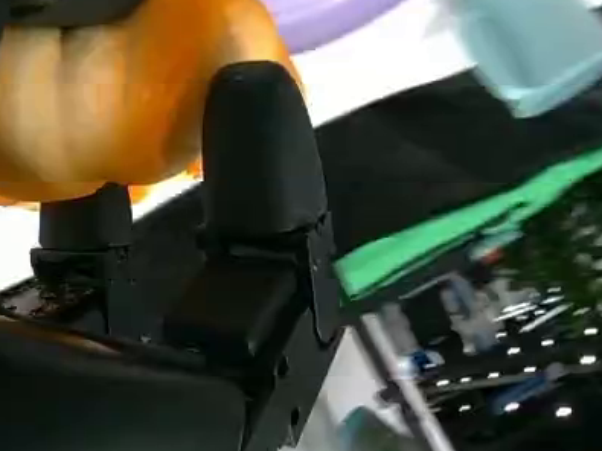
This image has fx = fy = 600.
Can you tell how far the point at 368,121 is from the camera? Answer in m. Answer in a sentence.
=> Along the camera's viewing axis, the point at 368,121 is 0.911 metres out.
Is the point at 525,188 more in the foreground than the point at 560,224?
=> Yes
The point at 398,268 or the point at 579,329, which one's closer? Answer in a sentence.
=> Of the point at 579,329 and the point at 398,268, nearest the camera position is the point at 398,268.
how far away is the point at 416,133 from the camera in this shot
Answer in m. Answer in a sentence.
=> Looking through the camera, the point at 416,133 is about 0.909 metres away.
